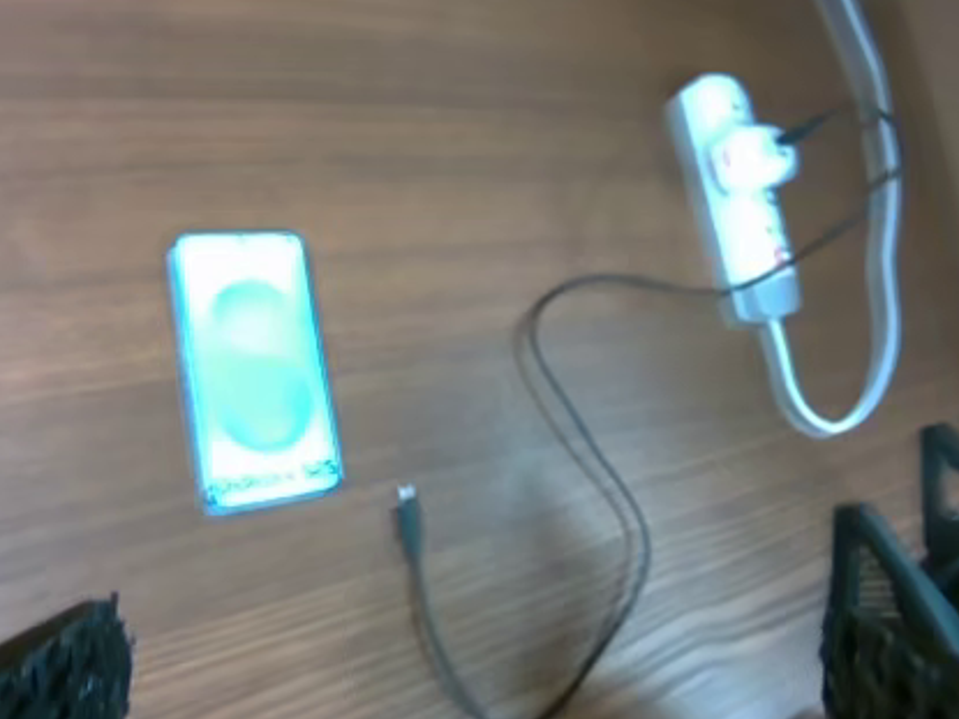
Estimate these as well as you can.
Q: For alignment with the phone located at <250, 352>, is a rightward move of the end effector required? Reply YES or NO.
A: NO
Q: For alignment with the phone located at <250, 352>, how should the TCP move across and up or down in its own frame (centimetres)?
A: 12.8 centimetres left / 9.1 centimetres down.
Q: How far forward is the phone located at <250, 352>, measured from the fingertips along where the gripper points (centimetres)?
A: 29.4 centimetres.
